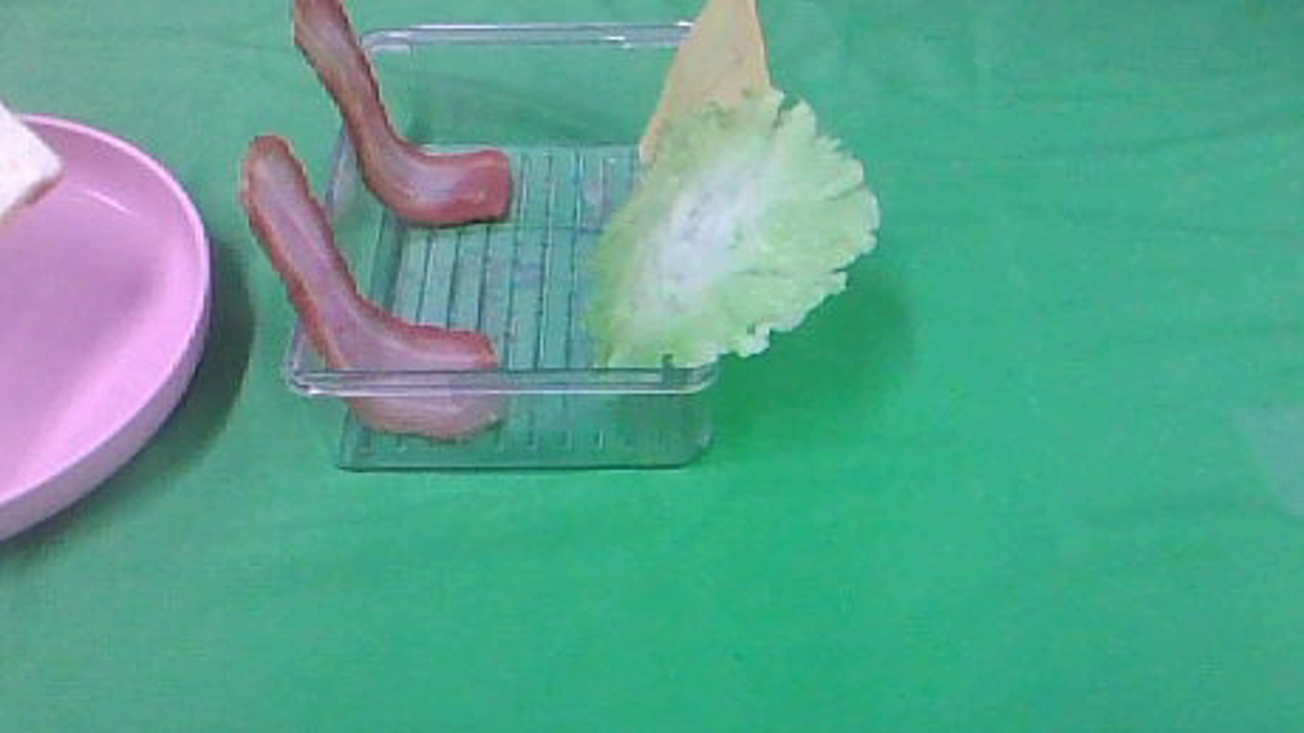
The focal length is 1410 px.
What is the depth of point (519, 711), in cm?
40.0
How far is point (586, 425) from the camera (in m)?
0.45
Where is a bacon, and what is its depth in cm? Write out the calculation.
Pixel: (425, 188)
Edge pixels: (294, 34), (485, 219)
Apparent size = sqrt((485 - 294)**2 + (219 - 34)**2) = 266 px
Physical size ~ 9.6 cm
Distance = focal length * physical size / apparent size = 1410 * 9.6 / 266 = 50.9 cm
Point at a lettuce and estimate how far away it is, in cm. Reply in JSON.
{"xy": [742, 230], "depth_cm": 44.9}
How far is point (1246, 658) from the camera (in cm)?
40.9
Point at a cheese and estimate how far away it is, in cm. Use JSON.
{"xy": [722, 60], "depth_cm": 49.2}
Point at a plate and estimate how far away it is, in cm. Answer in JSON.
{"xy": [49, 358], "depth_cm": 48.2}
